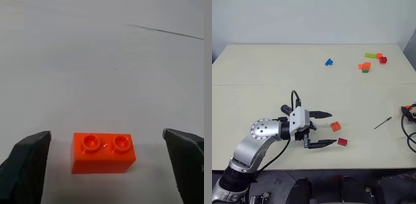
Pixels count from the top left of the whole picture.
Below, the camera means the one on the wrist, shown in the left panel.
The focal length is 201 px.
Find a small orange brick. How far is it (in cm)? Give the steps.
Pixel: (103, 158)
Opposite edges: (72, 153), (134, 153)
Apparent span = 134 - 72 = 62 px
True span ≈ 3.4 cm
Distance from the camera = focal length * true span / apparent span = 201 * 3.4 / 62 = 11.0 cm
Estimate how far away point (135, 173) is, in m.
0.12
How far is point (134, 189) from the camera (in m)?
0.11
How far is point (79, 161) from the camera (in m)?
0.10
